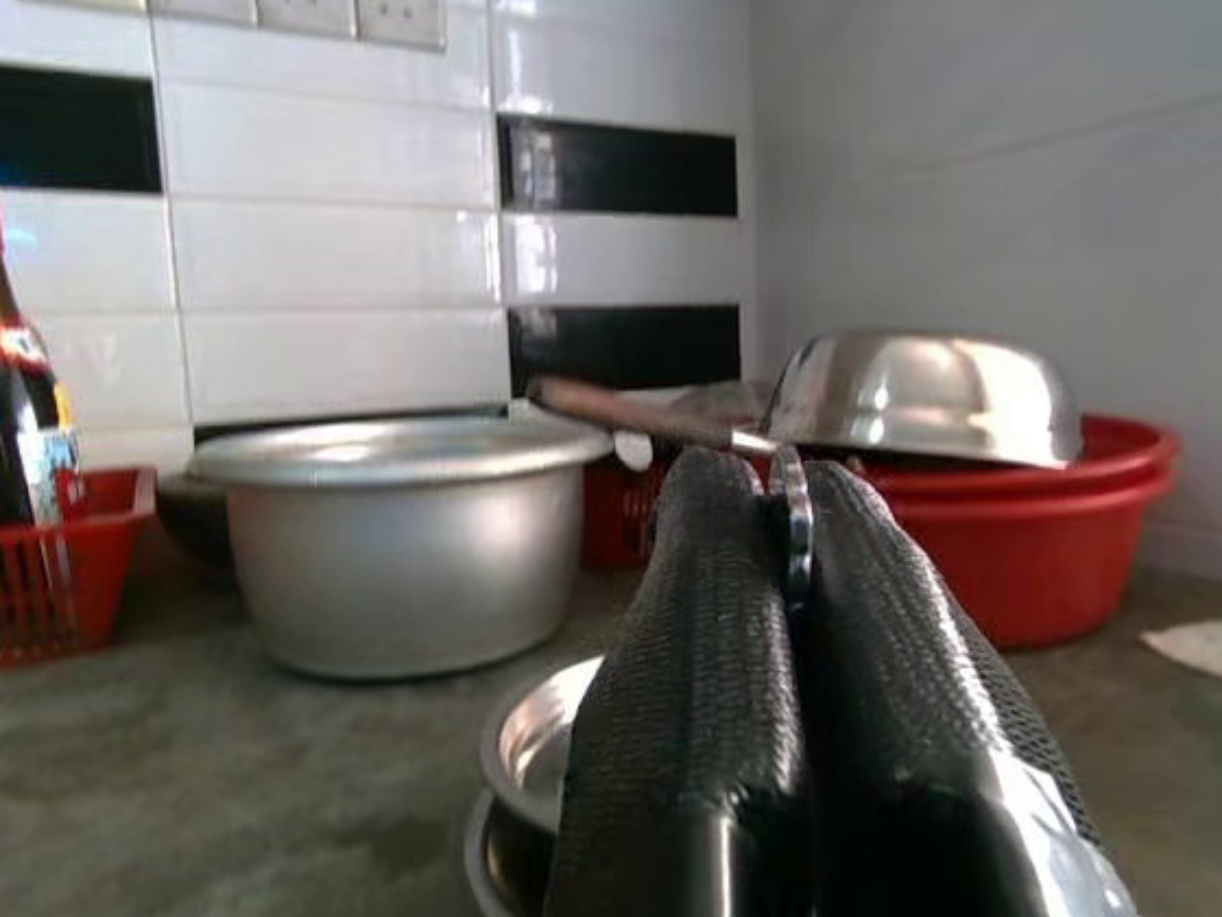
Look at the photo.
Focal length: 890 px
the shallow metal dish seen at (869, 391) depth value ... 53.4 centimeters.
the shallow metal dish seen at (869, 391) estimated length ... 18.3 centimeters.
